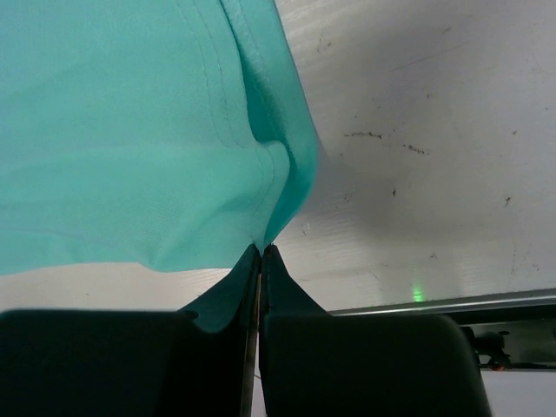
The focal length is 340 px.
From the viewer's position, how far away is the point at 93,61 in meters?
0.129

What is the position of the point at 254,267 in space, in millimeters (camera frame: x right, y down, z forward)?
(-8, 18, 113)

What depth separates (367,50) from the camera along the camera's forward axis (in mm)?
116

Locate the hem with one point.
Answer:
[269,174]

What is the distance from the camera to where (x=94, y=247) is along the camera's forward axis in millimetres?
229

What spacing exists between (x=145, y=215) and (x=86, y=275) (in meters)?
0.113

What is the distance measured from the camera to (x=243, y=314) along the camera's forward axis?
3.02 inches

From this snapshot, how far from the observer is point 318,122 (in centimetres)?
13.9

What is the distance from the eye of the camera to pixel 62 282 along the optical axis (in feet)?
0.920

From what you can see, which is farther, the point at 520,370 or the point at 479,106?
the point at 520,370

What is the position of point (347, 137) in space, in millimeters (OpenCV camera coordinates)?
(29, -32, 142)

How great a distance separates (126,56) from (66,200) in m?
0.108

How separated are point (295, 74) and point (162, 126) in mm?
63

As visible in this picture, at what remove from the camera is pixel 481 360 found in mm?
283

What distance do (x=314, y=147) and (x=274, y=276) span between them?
67mm

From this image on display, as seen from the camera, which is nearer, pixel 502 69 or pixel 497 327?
pixel 502 69

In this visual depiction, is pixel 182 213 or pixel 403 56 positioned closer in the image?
pixel 403 56

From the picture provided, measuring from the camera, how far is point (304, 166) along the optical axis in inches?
6.08
